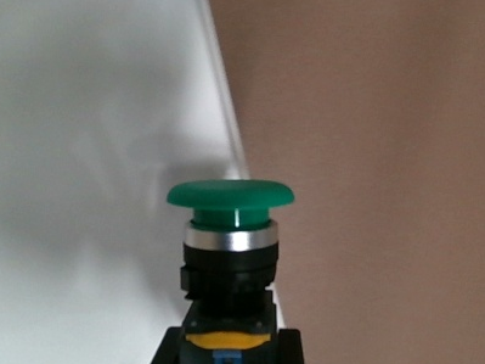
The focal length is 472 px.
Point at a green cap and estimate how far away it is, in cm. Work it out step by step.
Position in the image: (231, 199)
Edges: (174, 205), (281, 205)
Size in pixels = 281 - 174 = 107 px
Actual size ~ 3.1 cm
Distance from the camera = focal length * actual size / size in pixels = 472 * 3.1 / 107 = 13.7 cm
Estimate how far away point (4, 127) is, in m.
0.186
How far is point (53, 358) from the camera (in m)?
0.202
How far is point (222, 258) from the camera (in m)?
0.133
